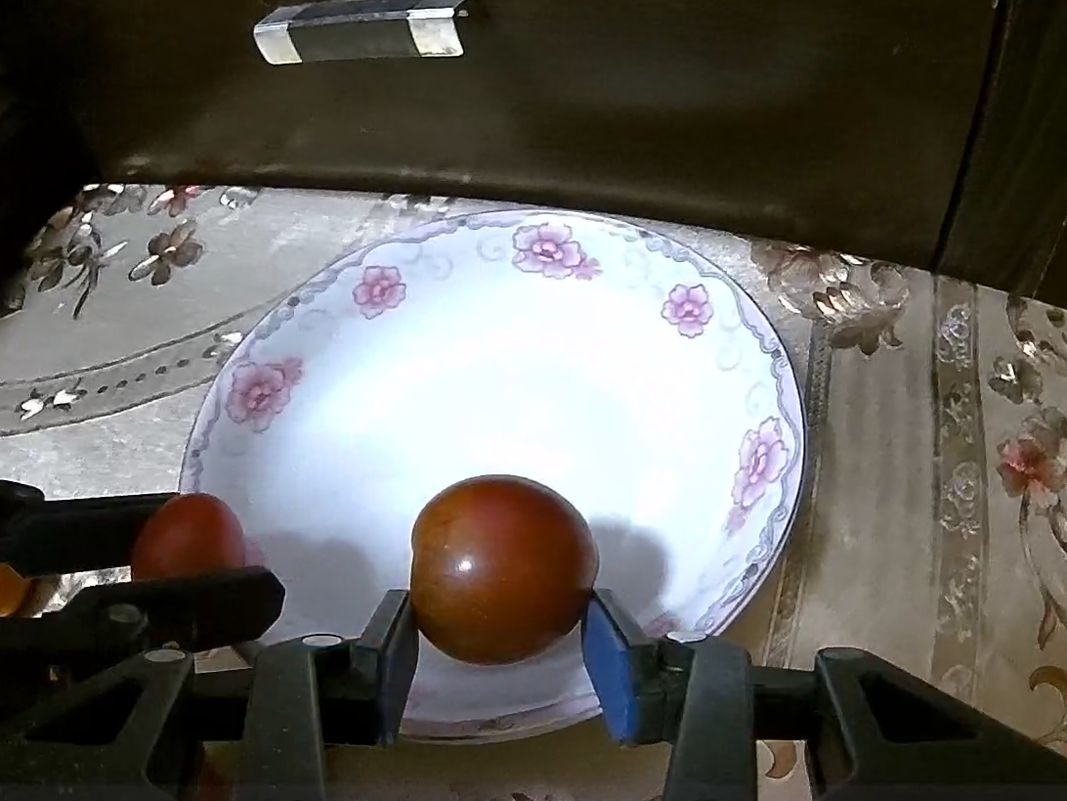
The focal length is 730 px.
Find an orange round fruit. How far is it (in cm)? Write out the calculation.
Location: (504, 562)
Edges: (503, 475), (503, 662)
Size in the image = 662 - 475 = 187 px
Real size: about 3.6 cm
Depth = focal length * real size / size in the image = 730 * 3.6 / 187 = 14.1 cm
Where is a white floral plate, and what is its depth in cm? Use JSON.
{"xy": [580, 355], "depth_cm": 24.1}
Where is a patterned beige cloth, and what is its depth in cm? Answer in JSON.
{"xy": [976, 540], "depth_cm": 18.4}
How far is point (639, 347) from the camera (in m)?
0.23
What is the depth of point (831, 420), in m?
0.22
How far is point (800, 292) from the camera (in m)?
0.25
